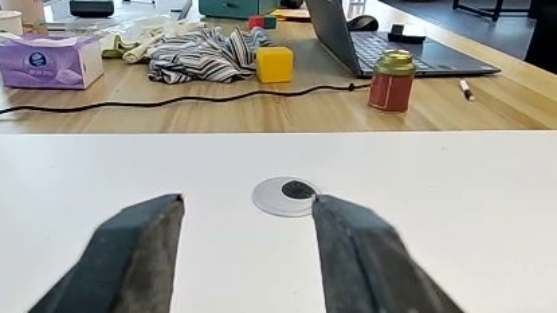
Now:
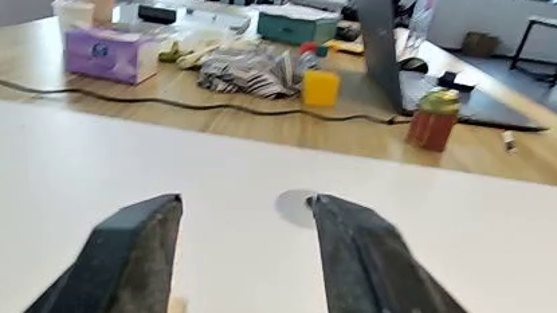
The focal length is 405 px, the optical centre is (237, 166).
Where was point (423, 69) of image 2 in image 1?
[373, 26]
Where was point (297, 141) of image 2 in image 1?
[262, 124]
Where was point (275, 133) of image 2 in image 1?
[239, 119]
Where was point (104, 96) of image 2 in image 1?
[52, 108]
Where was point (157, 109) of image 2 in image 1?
[112, 113]
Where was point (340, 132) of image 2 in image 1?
[302, 106]
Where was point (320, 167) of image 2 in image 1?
[290, 149]
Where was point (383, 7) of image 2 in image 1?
out of view
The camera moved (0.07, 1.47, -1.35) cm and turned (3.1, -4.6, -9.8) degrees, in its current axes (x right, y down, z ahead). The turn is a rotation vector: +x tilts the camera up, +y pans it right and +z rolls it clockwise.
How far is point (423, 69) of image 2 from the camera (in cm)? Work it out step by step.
Match in image 1: (373, 26)
Lens distortion: small
Corrected for the turn = (373, 26) rotated by (-3.1, 4.6, 9.8) degrees = (428, 74)
Parallax in x = 428 - 423 = 5 px, too small to triangulate
Depth by eye ~ 89.7 cm
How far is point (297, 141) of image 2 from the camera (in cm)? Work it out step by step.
Match in image 1: (262, 124)
Lens distortion: small
Corrected for the turn = (262, 124) rotated by (-3.1, 4.6, 9.8) degrees = (300, 153)
Parallax in y = 153 - 141 = 12 px
Pixels from centre = 153 - 166 = -13 px
Depth = (focal length * move down - pixels from centre * move ahead) / parallax = (405 * 1.47 - (-13) * (-1.35)) / 12 = (595.35 - 17.55) / 12 = 577.8 / 12 = 48.1 cm
